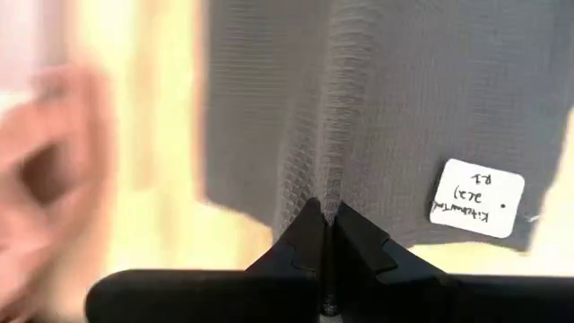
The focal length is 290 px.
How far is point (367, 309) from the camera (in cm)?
6.0
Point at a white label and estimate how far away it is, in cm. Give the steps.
Location: (474, 199)
Edge pixels: (469, 231), (484, 166)
Span in pixels = sqrt((484 - 469)**2 + (231 - 166)**2) = 67 px
True span ~ 4.2 cm
Depth = focal length * true span / span in pixels = 290 * 4.2 / 67 = 18.2 cm
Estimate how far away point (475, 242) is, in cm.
18.4
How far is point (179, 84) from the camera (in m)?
0.221
